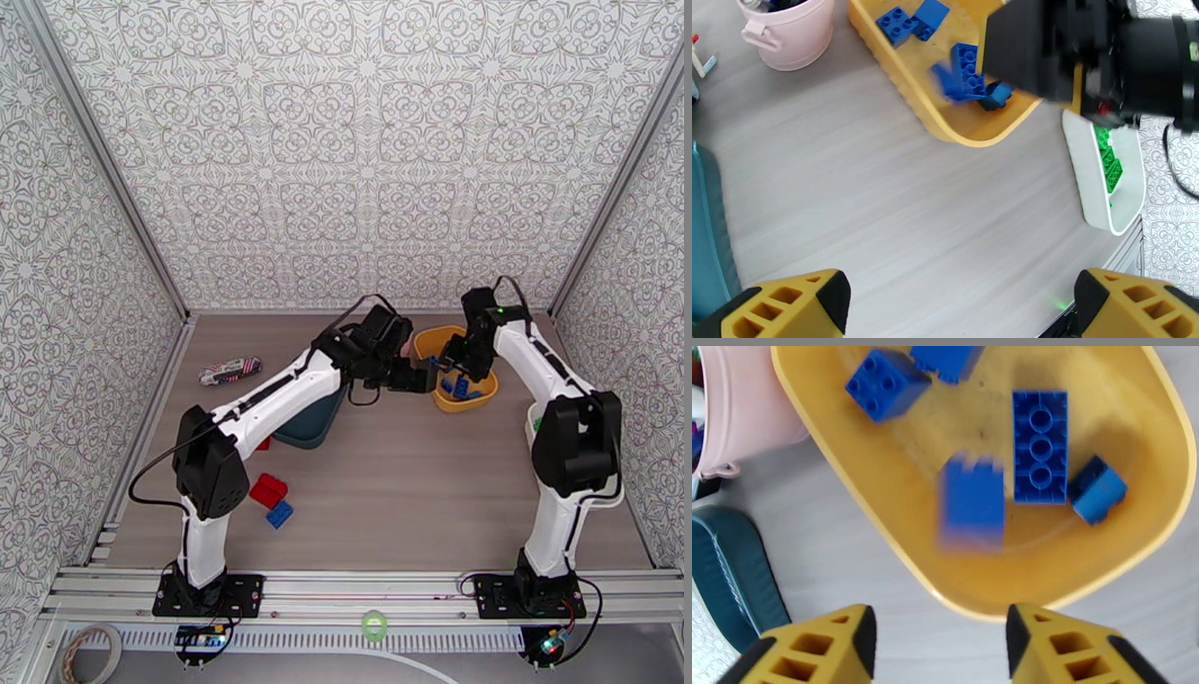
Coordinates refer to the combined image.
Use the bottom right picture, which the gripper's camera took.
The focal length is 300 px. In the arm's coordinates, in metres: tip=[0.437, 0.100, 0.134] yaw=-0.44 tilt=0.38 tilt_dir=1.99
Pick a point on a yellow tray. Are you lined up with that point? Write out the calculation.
Yellow tray: at (1154, 394)
Spot straight below the gripper: (987, 538)
Error right in the picture: about 0.083 m
Error up in the picture: about 0.078 m
Picture right, in the arm's axes = (cos(yaw), sin(yaw)) = (cos(-0.44), sin(-0.44)) = (0.905, -0.426)
Picture up, in the arm's axes = (-sin(yaw), cos(yaw)) = (0.426, 0.905)
Move = error right * picture right + error up * picture up = 0.083 * (0.905, -0.426) + 0.078 * (0.426, 0.905) = (0.108, 0.035) m
New position = tip + move = (0.437, 0.100) + (0.108, 0.035) = (0.545, 0.135) m
Distance to move = sqrt(0.108^2 + 0.035^2) = 0.114 m
Lined up (within 0.02 m)? 0.114 >= 0.02, so no
